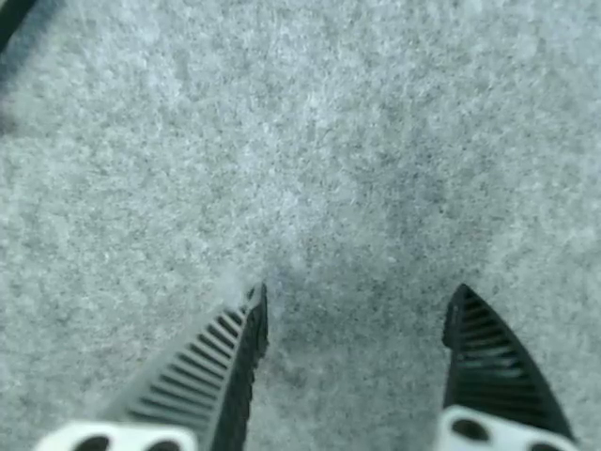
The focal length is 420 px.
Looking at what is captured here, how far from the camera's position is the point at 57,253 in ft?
0.445

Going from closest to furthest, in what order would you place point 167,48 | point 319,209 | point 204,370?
point 204,370
point 167,48
point 319,209

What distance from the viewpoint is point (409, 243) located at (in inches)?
6.01

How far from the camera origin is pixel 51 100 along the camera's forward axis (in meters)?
0.123

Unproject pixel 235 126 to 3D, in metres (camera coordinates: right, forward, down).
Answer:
(-0.020, 0.133, -0.032)

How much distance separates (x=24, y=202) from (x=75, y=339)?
1.89 inches

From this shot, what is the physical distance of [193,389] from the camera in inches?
3.36

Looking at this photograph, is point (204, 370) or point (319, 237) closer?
point (204, 370)

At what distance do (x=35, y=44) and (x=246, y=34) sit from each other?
0.194 feet

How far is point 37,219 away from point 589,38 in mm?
188

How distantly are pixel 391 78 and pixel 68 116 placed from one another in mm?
99

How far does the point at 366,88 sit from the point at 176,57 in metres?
0.059

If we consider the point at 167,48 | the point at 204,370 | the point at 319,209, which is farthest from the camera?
the point at 319,209

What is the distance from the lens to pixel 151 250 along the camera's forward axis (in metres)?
0.139

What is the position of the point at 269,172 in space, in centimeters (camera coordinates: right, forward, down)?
(-1.0, 13.8, -1.8)

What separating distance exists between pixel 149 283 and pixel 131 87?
6.2 cm

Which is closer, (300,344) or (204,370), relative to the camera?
(204,370)

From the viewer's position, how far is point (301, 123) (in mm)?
135

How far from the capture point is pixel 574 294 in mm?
169

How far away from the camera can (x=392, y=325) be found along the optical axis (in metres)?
0.161

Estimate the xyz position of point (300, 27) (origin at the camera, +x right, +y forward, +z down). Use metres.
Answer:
(0.001, 0.127, -0.060)

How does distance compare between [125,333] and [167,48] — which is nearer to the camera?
[167,48]

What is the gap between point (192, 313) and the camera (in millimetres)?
148
